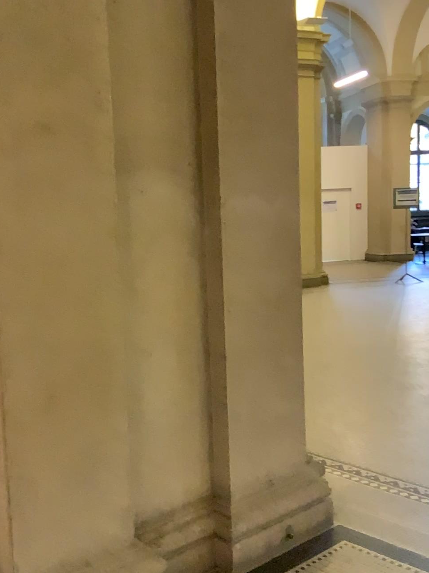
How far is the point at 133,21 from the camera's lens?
281cm

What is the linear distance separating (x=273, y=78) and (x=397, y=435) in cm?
269

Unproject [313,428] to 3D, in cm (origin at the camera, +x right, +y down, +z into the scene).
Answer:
(69, 99, 496)

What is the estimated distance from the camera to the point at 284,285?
3347 mm

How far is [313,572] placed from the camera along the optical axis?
310 cm

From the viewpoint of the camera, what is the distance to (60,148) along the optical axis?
97.3 inches

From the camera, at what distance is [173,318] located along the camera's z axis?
3.04 m

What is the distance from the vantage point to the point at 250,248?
318 cm

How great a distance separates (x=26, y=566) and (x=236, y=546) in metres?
1.03

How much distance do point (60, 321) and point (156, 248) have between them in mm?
609

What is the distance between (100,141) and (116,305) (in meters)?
0.63

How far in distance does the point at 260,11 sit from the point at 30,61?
116 centimetres

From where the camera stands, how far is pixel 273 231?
3275mm

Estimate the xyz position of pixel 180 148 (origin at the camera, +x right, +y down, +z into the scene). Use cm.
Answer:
(-15, -59, 302)

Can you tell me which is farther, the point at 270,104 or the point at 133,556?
the point at 270,104

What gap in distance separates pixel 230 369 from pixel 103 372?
66 centimetres

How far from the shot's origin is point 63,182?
8.17 feet

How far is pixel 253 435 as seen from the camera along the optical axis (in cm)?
330

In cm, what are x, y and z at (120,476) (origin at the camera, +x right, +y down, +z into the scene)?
(-38, 76, 284)
